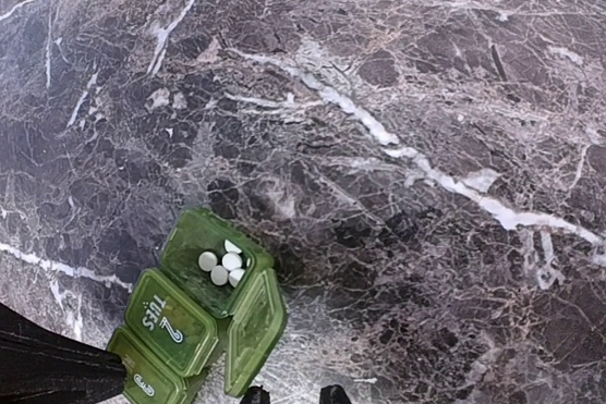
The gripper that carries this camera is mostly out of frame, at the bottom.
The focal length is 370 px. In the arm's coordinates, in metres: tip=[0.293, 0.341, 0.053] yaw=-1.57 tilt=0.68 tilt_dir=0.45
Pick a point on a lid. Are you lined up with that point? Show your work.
Lid: pixel (164, 317)
Where the gripper would land if lowered vertically: (294, 401)
Gap right in the image ≈ -0.058 m
Gap up in the image ≈ 0.018 m
Image right, in the arm's axes = (cos(yaw), sin(yaw)) = (cos(-1.57), sin(-1.57)) = (0.001, -1.000)
Image up, in the arm's axes = (-sin(yaw), cos(yaw)) = (1.000, 0.001)
Move = gap right * image right + gap up * image up = -0.058 * (0.001, -1.000) + 0.018 * (1.000, 0.001) = (0.018, 0.058) m
Target = tip + move = (0.293, 0.341) + (0.018, 0.058) = (0.311, 0.399) m
Distance to move = sqrt(0.018^2 + 0.058^2) = 0.061 m
Lined up (within 0.02 m)? 0.061 >= 0.02, so no
